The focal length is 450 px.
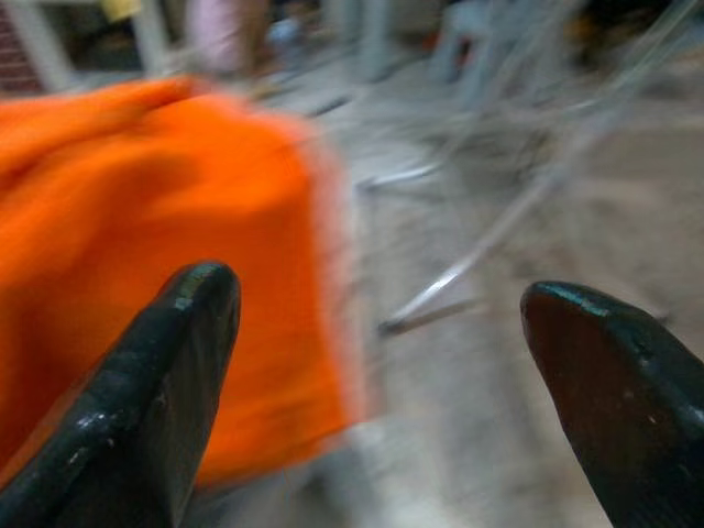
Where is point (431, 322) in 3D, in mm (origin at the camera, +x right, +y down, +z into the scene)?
(157, 120, 928)

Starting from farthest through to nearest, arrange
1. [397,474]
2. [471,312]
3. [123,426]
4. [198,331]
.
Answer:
[471,312] → [397,474] → [198,331] → [123,426]

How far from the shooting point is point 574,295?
0.280ft

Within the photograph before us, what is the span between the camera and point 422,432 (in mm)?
801

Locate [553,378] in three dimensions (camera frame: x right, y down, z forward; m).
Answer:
(0.040, 0.023, 0.091)

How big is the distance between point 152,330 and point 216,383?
0.082ft

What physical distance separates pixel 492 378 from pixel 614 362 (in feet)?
2.77

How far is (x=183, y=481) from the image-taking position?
0.236 ft

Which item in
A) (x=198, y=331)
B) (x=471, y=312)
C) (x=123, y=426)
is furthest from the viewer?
(x=471, y=312)

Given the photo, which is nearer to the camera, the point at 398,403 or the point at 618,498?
the point at 618,498

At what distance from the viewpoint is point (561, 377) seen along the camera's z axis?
8.8 cm

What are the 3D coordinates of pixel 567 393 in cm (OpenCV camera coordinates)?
(4.1, 2.5, 8.6)

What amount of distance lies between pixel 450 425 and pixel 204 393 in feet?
2.64

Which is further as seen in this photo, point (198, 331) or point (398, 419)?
point (398, 419)

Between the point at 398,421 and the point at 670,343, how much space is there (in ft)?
2.60

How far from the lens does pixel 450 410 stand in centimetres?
82.4

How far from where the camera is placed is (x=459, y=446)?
0.79 meters

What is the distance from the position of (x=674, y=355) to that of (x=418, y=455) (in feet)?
2.58

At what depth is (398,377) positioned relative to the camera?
85.5cm

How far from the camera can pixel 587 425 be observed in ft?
0.26

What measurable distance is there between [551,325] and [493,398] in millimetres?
815

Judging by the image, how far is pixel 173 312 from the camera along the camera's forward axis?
72 millimetres
